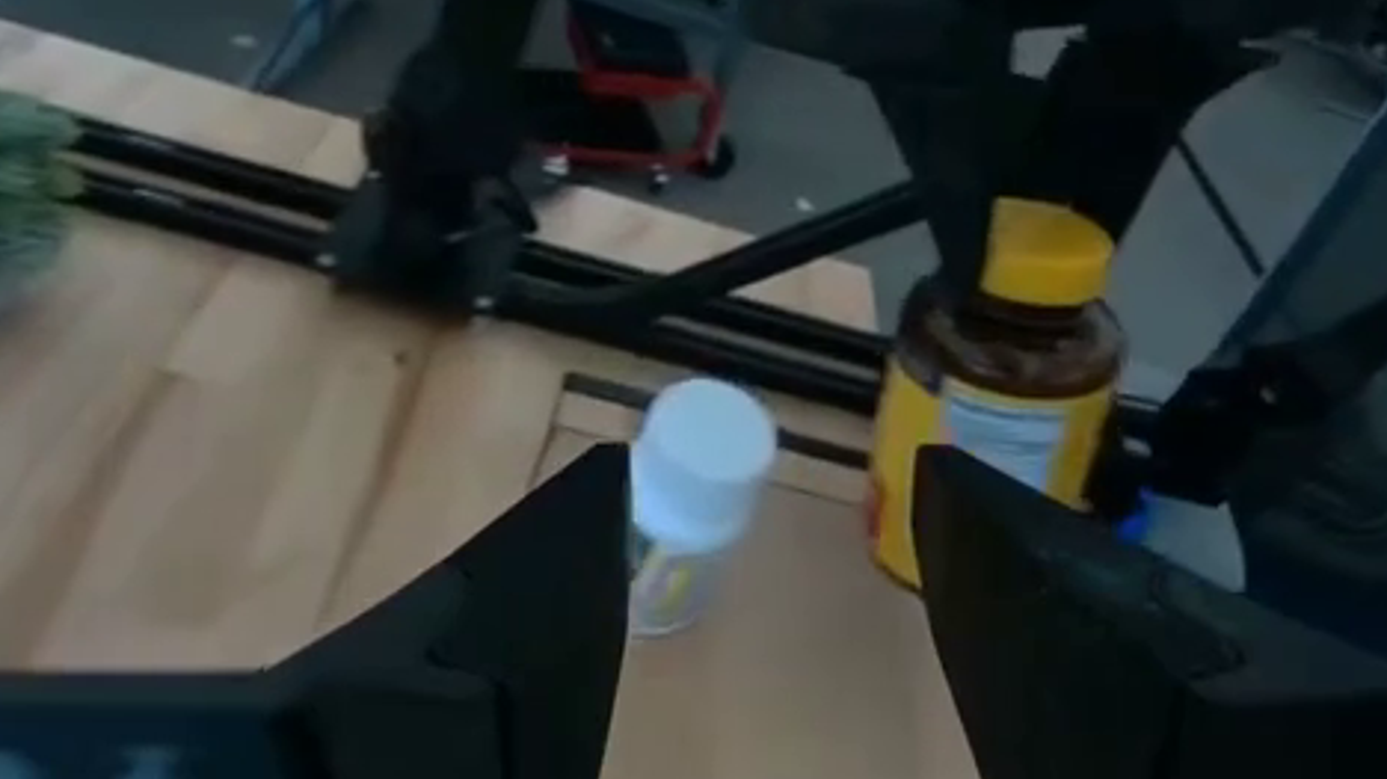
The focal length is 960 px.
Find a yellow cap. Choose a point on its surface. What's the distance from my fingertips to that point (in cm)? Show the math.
Where the fingertips would meet: at (786, 497), depth: about 11.0 cm
Yellow cap: at (1050, 247), depth: about 29.3 cm
Forward = object depth - fingertip depth = 29.3 - 11.0 = 18.3 cm
Right of the fingertips: about 9.8 cm
Down from the fingertips: about -4.4 cm
Straight-line distance = sqrt(forward^2 + right^2 + down^2) = sqrt(18.3^2 + 9.8^2 + (-4.4)^2) = 21.2 cm
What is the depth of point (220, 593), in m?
0.478
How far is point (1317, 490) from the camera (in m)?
1.053
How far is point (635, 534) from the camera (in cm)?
33.0
